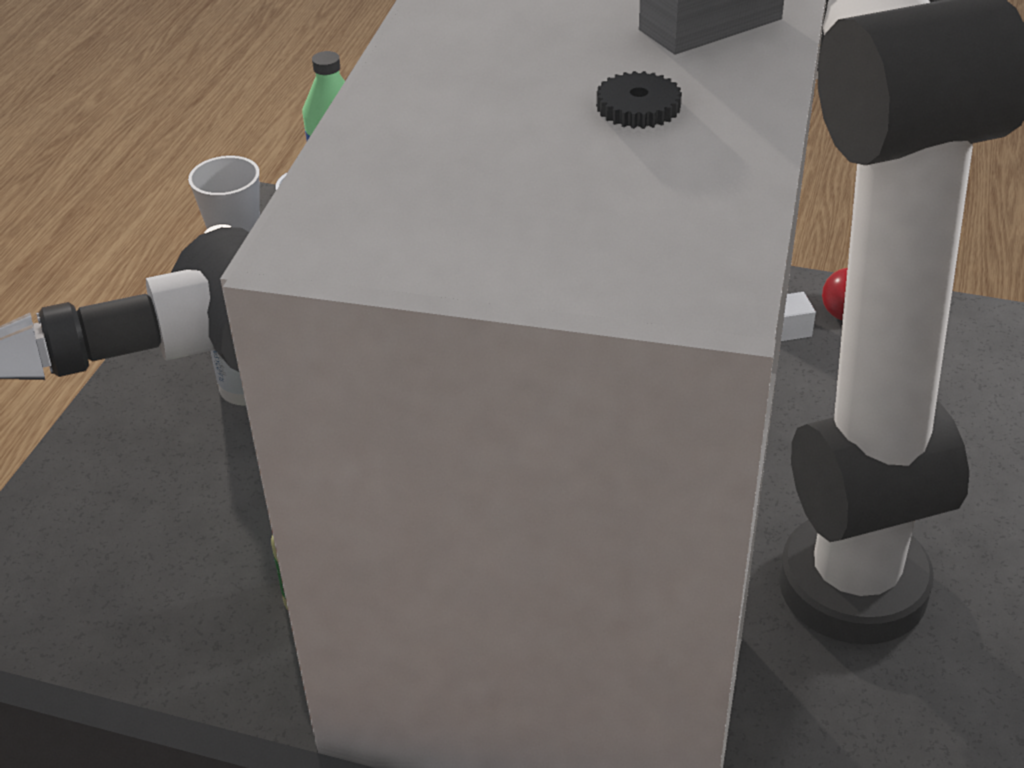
Operator: please estimate depth for the cup at (226, 181)
Robot: About 162.5 centimeters
Operator: What is the distance between the camera and the gear at (638, 99)?
Robot: About 67.3 centimeters
Operator: Depth-wise, how much farther is the point at (899, 728) than the point at (478, 154)?
Robot: About 46.6 centimeters
Operator: Tell me how far into the scene the cube at (798, 317) sits, measured from the camera.
Robot: About 146.2 centimeters
Operator: Is the distance from the camera to the point at (188, 204) smaller than the distance from the camera to the point at (731, 695)? Write 1 for yes and 0 for no.
Robot: 0
Operator: Give the depth of the point at (143, 55) relative to the camera.
Robot: About 334.3 centimeters
Operator: i need the depth for the point at (682, 184)
Robot: About 63.2 centimeters
